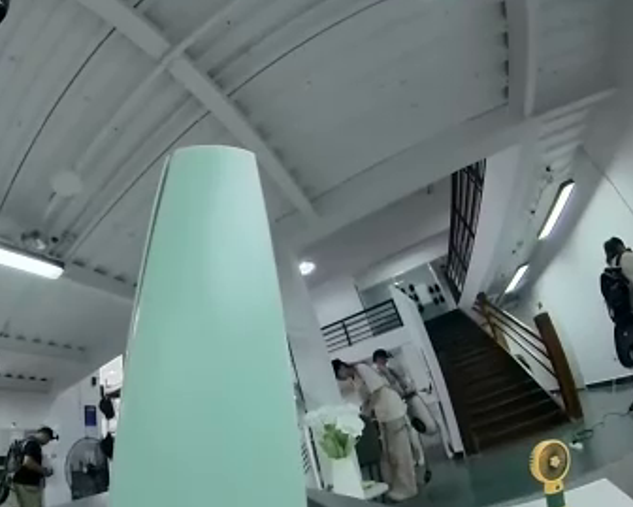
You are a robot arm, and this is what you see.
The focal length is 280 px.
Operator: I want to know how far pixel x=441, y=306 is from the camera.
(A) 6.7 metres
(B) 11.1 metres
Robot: A
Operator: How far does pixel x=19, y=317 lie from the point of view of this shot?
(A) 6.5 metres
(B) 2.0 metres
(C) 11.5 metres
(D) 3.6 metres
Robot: B
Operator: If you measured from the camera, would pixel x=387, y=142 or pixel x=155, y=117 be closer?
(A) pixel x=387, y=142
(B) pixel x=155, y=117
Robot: B
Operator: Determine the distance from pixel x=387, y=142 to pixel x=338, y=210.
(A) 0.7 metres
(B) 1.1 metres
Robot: A
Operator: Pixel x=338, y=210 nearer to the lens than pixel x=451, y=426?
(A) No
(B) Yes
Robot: B
